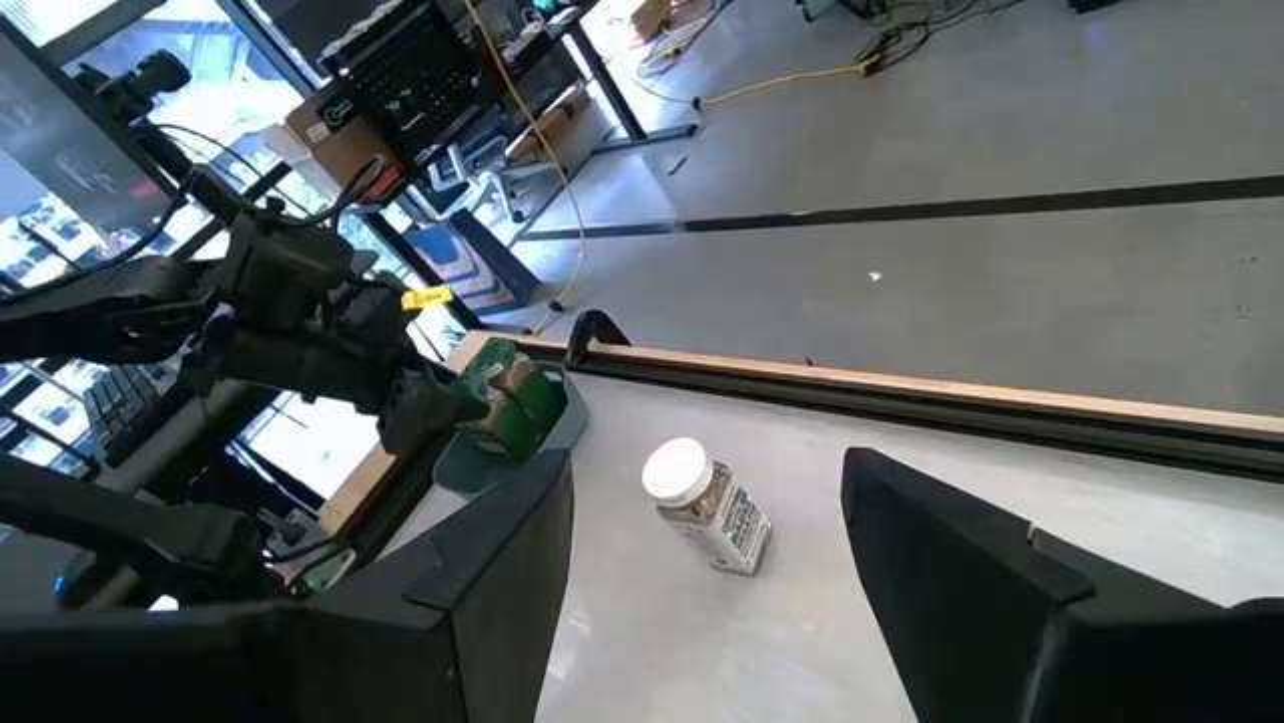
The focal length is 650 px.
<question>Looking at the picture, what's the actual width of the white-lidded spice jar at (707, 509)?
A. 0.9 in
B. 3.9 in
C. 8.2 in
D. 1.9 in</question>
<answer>D</answer>
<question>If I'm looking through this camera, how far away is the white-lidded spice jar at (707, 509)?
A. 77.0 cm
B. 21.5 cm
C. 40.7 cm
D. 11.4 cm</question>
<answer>C</answer>
